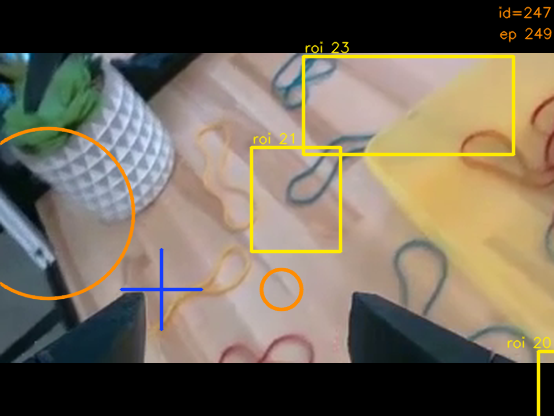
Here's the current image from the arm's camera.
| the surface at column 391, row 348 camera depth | 9.4 cm |
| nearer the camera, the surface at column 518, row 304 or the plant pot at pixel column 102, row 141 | The surface at column 518, row 304 |
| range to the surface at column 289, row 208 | 47.0 cm |
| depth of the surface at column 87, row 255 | 53.9 cm |
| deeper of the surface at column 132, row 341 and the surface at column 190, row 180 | The surface at column 190, row 180 |
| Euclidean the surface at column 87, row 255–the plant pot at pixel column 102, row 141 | 14.6 cm |
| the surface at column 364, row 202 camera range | 44.4 cm |
